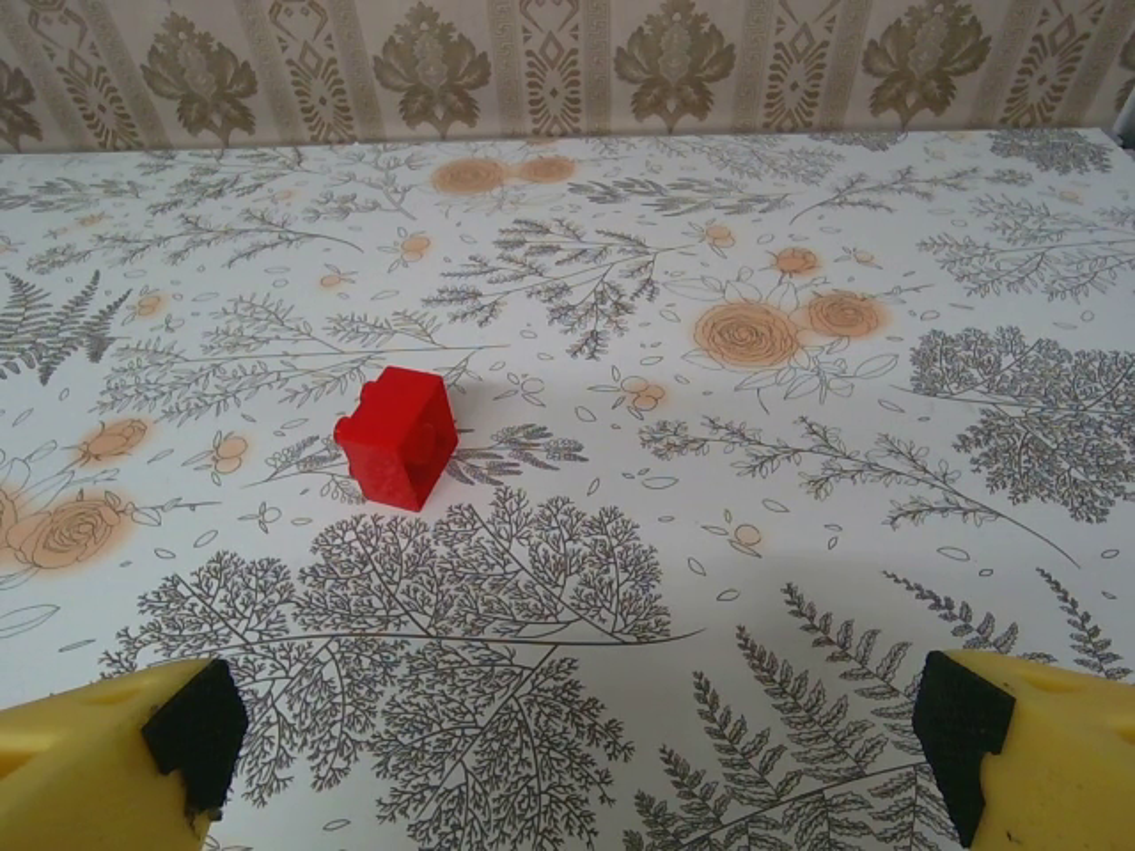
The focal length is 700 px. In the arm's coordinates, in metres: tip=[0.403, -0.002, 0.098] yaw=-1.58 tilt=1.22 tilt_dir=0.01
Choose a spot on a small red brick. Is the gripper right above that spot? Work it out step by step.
Small red brick: pixel (399, 435)
Spot straight below the gripper: (596, 849)
Error right in the image ≈ -0.053 m
Error up in the image ≈ 0.098 m
Image right, in the arm's axes = (cos(yaw), sin(yaw)) = (cos(-1.58), sin(-1.58)) = (-0.009, -1.000)
Image up, in the arm's axes = (-sin(yaw), cos(yaw)) = (1.000, -0.009)
Move = error right · image right + error up · image up = -0.053 · (-0.009, -1.000) + 0.098 · (1.000, -0.009) = (0.098, 0.052) m
Target = tip + move = (0.403, -0.002) + (0.098, 0.052) = (0.501, 0.050) m
Distance to move = √(0.098² + 0.052²) = 0.111 m
Lined up (within 0.02 m)? 0.111 ≥ 0.02, so no
